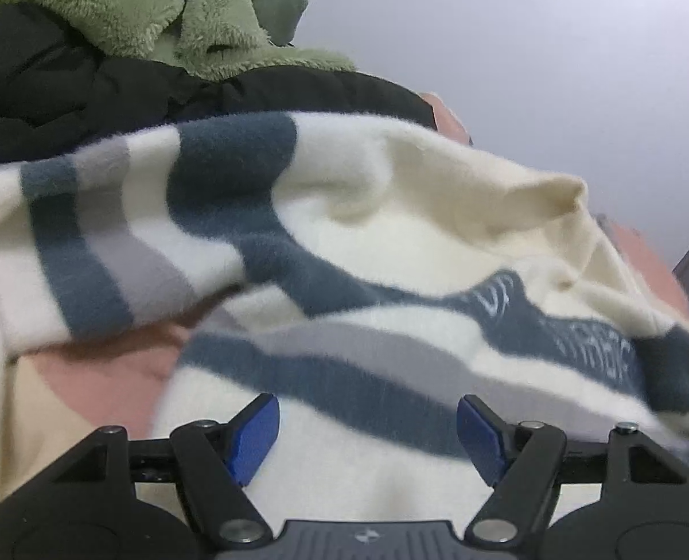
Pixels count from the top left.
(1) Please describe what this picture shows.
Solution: A gripper with blue finger pads is in front of a cream fuzzy cloth with dark blue-grey and light grey stripes, with a black puffy item and a green fleecy item behind it and a pale wall in the background.
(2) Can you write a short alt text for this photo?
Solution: A robot gripper facing a pile of soft fabrics, with a striped cream cloth in front.
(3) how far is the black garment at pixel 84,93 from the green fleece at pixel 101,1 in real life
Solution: 0.104 meters
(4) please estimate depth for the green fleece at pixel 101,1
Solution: 0.301 meters
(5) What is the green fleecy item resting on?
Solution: It is resting on the black puffy item.
